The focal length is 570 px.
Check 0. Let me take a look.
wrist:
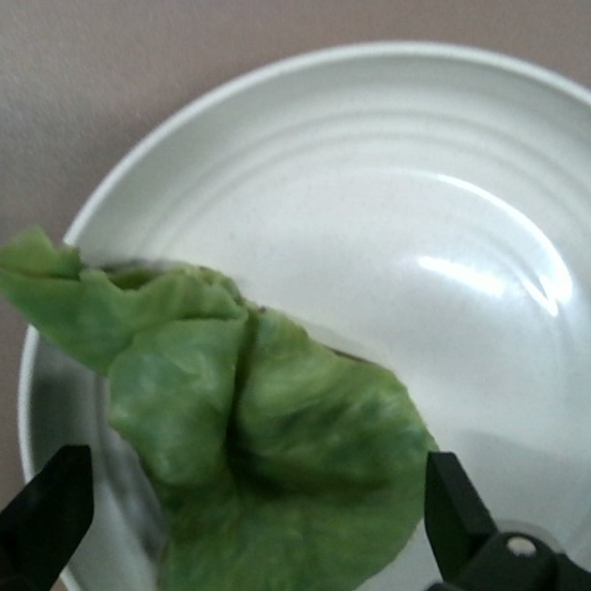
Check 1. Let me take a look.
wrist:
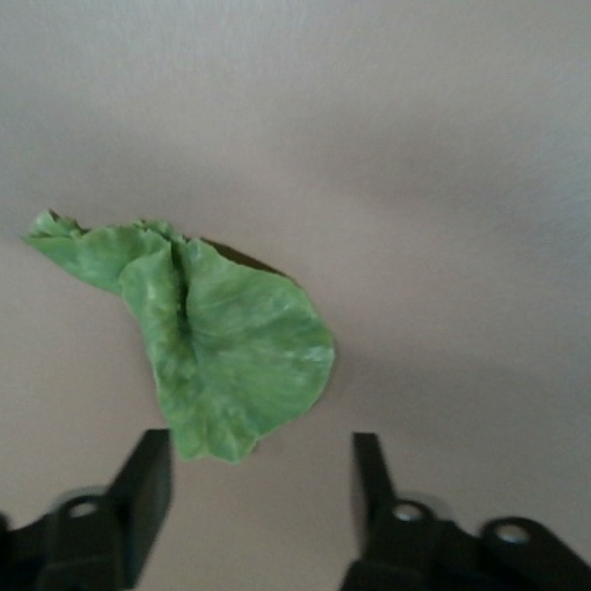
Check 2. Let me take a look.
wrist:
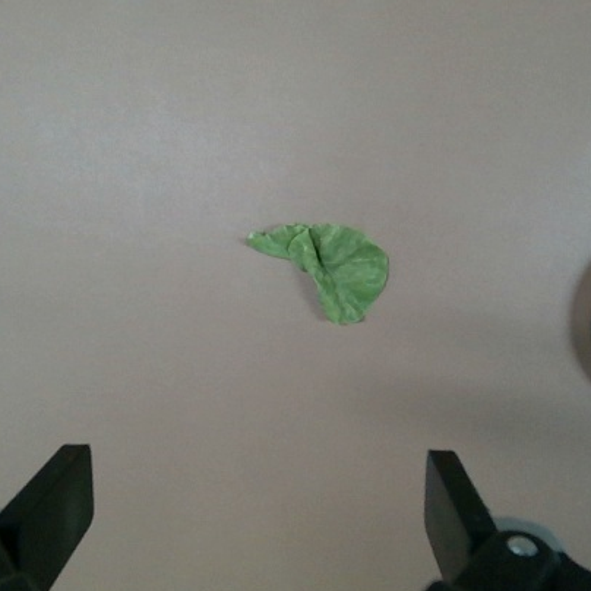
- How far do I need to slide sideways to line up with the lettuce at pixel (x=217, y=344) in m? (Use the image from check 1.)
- Left by 0.026 metres.
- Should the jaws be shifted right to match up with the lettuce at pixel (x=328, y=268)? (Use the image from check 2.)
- Yes.
